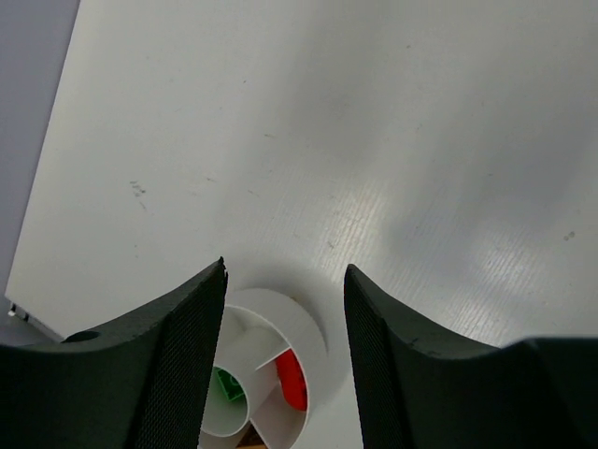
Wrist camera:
Guess how far the white container at (313, 327) is from the lens.
(A) 78.0 centimeters
(B) 7.6 centimeters
(C) 35.8 centimeters
(D) 16.4 centimeters
-> (C)
depth from camera for the green lego at (224, 385)
(A) 17.0 centimeters
(B) 34.2 centimeters
-> (B)
distance camera the spot at (378, 268)
(A) 167.2 centimeters
(B) 36.7 centimeters
(C) 356.9 centimeters
(D) 78.3 centimeters
-> (B)
What's the length of the vector from the spot at (529, 192) to the white container at (313, 327)?
(A) 47.4 centimeters
(B) 23.2 centimeters
-> (B)
Give me the depth of the red lego at (292, 379).
(A) 23.1 centimeters
(B) 34.0 centimeters
(C) 15.7 centimeters
(D) 10.7 centimeters
-> (B)
Based on this photo, what's the distance between the green lego at (224, 385) and the red lego at (292, 379)?
(A) 24.7 centimeters
(B) 15.8 centimeters
(C) 6.4 centimeters
(D) 10.1 centimeters
-> (C)
please estimate depth for the spot at (202, 286)
(A) 8.2 centimeters
(B) 11.5 centimeters
(C) 5.8 centimeters
-> (B)
The spot at (364, 258) and the spot at (392, 168): distance?
(A) 5.7 centimeters
(B) 9.3 centimeters
-> (B)
